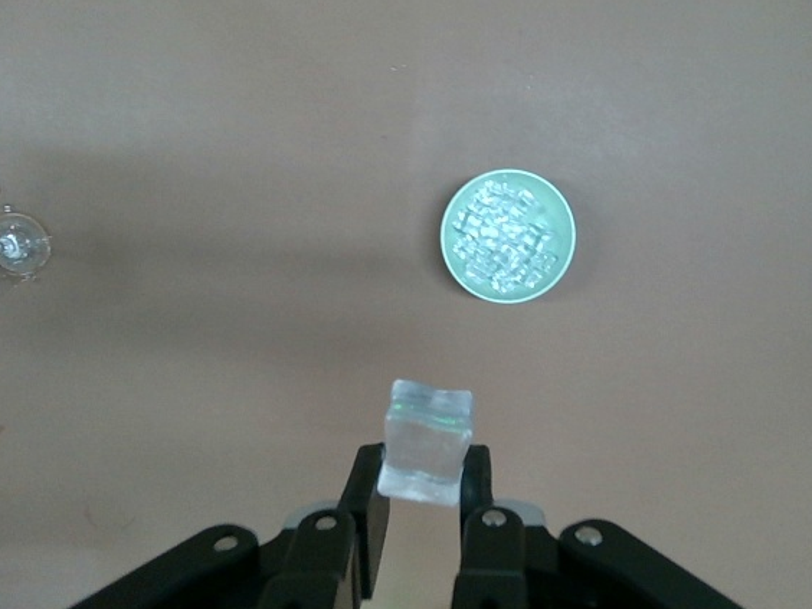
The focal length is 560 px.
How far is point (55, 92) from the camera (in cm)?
58.5
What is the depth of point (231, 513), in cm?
66.8
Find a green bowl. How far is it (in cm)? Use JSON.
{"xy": [553, 213], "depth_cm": 57.9}
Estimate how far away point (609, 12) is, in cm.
56.8
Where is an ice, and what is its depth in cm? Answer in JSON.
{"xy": [429, 421], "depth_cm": 15.3}
